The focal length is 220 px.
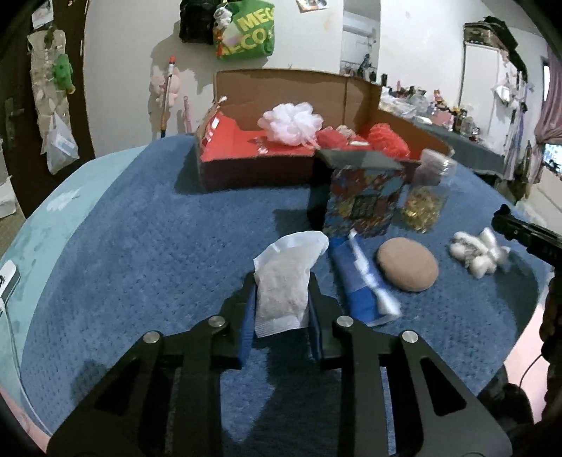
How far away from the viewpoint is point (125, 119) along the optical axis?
41.01 inches

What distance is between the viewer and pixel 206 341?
0.064 meters

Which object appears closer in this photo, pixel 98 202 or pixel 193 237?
pixel 193 237

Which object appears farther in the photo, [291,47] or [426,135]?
[291,47]

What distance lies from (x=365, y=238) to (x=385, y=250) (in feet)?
0.091

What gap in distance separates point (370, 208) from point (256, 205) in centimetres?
10.5

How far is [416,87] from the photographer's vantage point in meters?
1.107

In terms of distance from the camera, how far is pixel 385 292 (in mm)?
117

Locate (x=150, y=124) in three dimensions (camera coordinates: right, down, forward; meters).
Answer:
(-0.833, -0.643, 1.115)

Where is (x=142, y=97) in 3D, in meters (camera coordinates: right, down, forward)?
(-0.858, -0.795, 0.994)

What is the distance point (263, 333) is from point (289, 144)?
0.295 meters

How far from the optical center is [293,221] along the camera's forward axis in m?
0.193

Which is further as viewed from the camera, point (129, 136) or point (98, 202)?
point (129, 136)

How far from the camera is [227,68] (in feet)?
3.324

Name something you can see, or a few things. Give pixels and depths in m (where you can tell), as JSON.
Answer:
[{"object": "open cardboard box", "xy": [260, 169], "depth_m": 0.220}, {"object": "white mesh puff", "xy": [292, 123]}, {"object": "blue tube", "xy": [362, 281], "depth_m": 0.129}, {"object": "patterned box", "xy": [362, 200], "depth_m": 0.156}, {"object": "white paper pouch", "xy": [292, 253], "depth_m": 0.116}]

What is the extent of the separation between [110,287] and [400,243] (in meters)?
0.234

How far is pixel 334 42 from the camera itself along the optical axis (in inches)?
38.70

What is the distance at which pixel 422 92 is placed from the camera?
1.097 metres
